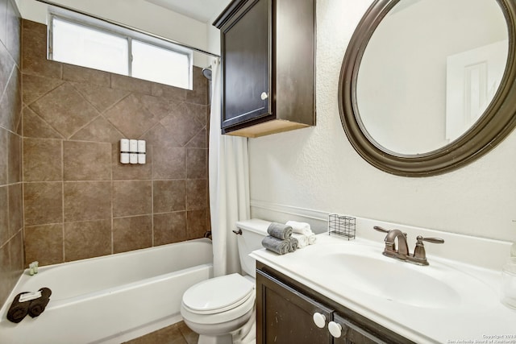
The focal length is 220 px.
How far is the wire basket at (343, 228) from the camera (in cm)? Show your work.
Edge pixels: (328, 226), (355, 226)
True size ≈ 15.0 cm
Size in the image = 355 − 328 = 27 px
Depth = focal length × true size / size in the image = 220 × 15.0 / 27 = 122.2 cm
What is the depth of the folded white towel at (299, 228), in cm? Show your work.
Edge pixels: (285, 225), (312, 230)
True size ≈ 13.3 cm
Size in the image = √((312 − 285)² + (230 − 225)²) = 27 px
Depth = focal length × true size / size in the image = 220 × 13.3 / 27 = 108.4 cm
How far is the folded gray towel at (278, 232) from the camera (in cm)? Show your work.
Edge pixels: (267, 227), (291, 234)
True size ≈ 11.3 cm
Size in the image = √((291 − 267)² + (234 − 227)²) = 25 px
Depth = focal length × true size / size in the image = 220 × 11.3 / 25 = 99.4 cm
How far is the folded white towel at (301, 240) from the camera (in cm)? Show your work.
Edge pixels: (292, 236), (308, 237)
True size ≈ 7.6 cm
Size in the image = √((308 − 292)² + (237 − 236)²) = 16 px
Depth = focal length × true size / size in the image = 220 × 7.6 / 16 = 104.5 cm
